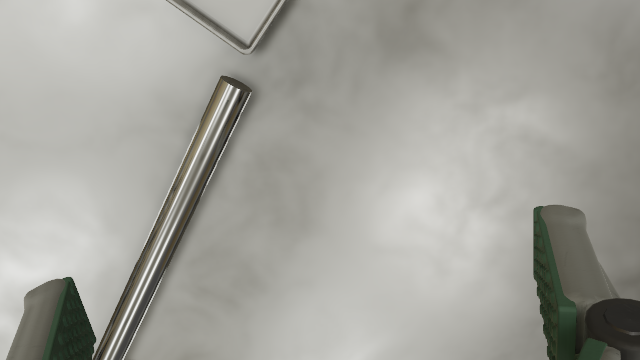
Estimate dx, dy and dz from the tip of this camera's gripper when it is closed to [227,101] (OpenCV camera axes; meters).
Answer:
(-0.048, -0.074, 0.127)

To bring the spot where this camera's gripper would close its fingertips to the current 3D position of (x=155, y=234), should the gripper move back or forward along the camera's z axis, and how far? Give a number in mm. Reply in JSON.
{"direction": "forward", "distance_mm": 158}

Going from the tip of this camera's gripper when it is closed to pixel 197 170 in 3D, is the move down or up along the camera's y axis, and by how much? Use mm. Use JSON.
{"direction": "up", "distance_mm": 35}

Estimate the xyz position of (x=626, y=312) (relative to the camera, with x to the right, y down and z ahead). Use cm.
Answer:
(6.0, 2.6, 9.9)

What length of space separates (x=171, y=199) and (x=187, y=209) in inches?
0.44

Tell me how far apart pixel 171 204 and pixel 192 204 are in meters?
0.01

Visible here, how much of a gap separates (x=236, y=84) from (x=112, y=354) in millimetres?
206

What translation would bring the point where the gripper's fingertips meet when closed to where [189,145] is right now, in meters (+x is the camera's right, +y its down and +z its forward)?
(-0.073, -0.050, 0.143)

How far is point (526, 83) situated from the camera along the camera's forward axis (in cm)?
30.3

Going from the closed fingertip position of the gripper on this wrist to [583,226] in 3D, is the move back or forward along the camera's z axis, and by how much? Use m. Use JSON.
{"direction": "back", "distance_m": 0.020}

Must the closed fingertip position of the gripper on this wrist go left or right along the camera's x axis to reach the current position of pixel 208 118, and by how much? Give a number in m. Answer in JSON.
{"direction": "left", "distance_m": 0.060}

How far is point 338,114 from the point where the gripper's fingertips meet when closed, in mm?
167

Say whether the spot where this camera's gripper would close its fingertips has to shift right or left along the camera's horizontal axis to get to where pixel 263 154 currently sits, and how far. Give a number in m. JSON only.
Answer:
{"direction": "left", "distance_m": 0.031}

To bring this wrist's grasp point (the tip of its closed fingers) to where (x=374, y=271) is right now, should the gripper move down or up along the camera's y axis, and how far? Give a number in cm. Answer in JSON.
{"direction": "down", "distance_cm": 3.4}

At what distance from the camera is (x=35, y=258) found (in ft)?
1.10

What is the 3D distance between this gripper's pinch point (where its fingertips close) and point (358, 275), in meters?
0.20

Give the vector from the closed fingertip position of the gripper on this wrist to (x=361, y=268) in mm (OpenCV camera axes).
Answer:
(33, 32, 190)

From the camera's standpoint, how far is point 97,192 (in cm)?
32.1

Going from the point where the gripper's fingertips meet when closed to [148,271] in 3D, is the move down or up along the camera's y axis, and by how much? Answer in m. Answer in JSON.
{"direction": "down", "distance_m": 0.029}

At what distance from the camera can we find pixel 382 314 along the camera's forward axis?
0.36 meters
